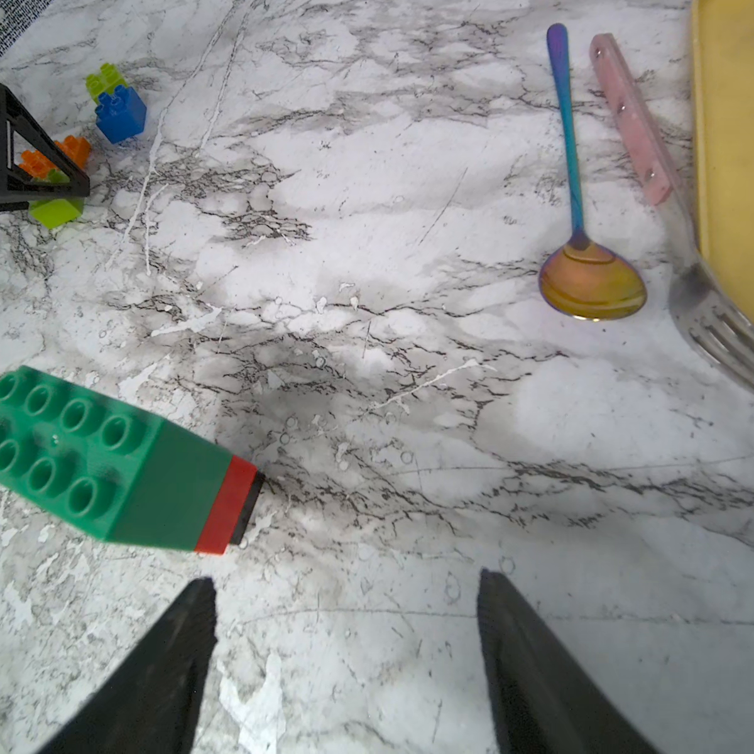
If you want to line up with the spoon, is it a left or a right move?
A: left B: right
B

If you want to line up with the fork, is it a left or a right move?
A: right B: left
A

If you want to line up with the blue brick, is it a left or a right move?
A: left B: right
A

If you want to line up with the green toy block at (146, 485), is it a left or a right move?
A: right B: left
B

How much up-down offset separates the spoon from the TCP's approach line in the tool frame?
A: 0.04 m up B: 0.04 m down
A

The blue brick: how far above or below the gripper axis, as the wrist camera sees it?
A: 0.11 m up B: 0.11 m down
A

